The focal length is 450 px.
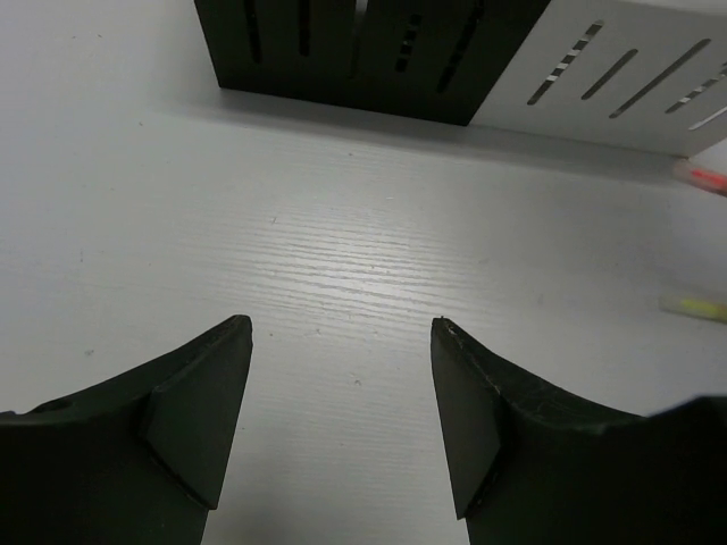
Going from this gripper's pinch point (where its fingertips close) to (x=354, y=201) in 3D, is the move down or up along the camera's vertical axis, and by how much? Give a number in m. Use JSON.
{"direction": "up", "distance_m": 0.070}

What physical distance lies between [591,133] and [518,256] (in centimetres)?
11.4

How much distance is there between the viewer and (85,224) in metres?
0.295

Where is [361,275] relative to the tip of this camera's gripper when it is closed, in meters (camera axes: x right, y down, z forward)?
(0.010, -0.018, 0.158)

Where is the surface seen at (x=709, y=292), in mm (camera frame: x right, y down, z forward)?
(267, 12, 333)

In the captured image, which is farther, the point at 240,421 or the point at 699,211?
the point at 699,211

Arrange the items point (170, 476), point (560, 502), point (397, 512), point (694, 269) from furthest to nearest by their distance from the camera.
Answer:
1. point (694, 269)
2. point (397, 512)
3. point (170, 476)
4. point (560, 502)

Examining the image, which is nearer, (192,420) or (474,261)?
(192,420)

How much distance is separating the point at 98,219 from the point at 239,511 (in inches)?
8.23

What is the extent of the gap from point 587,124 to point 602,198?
0.187 feet

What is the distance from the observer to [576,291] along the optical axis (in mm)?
321

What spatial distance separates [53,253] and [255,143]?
0.499 ft

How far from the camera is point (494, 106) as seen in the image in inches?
12.48

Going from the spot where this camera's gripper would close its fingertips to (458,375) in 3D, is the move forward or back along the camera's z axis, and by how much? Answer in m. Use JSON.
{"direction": "back", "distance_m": 0.042}

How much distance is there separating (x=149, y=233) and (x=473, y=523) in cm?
27.2

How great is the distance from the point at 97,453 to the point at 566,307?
1.040 feet

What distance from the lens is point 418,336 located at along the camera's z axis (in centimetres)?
30.2

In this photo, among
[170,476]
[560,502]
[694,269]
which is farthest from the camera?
[694,269]

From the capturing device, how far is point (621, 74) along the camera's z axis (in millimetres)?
274

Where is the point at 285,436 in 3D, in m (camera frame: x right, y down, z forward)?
(-0.043, 0.100, 0.280)

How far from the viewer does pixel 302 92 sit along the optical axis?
32.2cm

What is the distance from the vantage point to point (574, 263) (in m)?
0.326

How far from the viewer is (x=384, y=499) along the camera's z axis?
27.8 centimetres

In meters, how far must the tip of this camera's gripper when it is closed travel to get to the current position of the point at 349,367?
0.149

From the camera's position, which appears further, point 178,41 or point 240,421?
point 178,41

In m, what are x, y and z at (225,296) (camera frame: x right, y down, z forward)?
(-0.085, 0.013, 0.294)

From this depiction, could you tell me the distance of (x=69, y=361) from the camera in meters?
0.276
